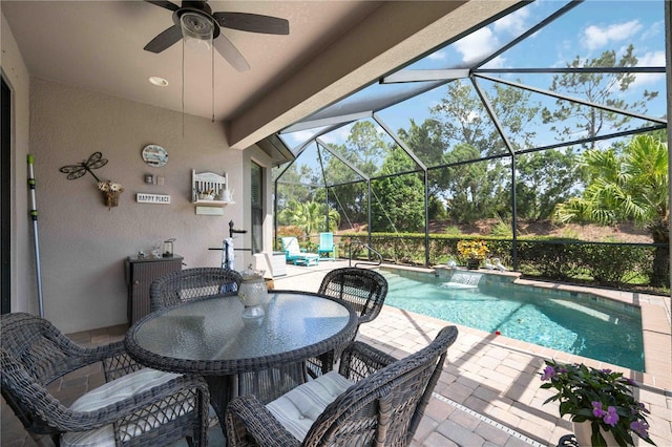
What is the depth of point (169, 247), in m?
4.094
